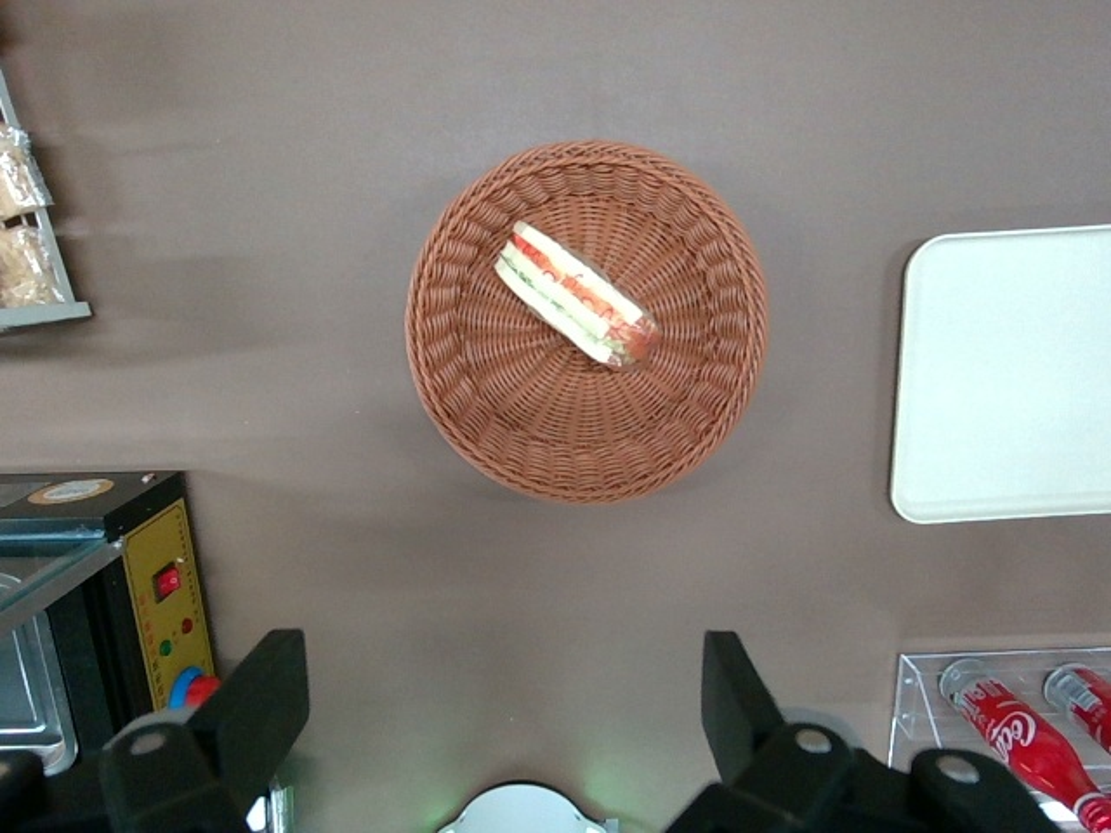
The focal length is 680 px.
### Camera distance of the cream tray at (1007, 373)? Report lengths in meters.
0.607m or so.

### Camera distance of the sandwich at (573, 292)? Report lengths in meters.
0.493m or so.

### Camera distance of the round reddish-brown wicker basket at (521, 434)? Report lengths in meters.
0.606m or so.

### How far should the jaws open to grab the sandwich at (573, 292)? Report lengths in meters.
0.049m wide.

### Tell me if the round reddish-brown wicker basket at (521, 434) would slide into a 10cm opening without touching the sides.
No

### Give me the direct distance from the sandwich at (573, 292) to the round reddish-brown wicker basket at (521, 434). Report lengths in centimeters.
16.0cm or so.

